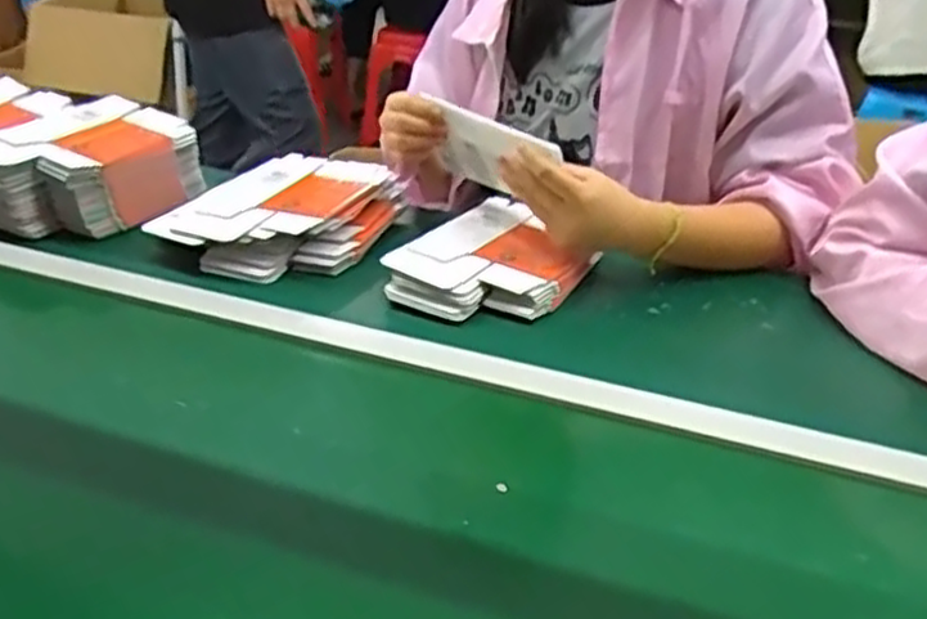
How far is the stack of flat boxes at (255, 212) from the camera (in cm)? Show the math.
Endpoints: (145, 233), (401, 202)
Actual size ≈ 27.7 cm
Apparent size = √((401 - 145)² + (233 - 202)²) = 258 px
Focal length ≈ 850 px
Distance = focal length · actual size / apparent size = 850 · 27.7 / 258 = 91.3 cm
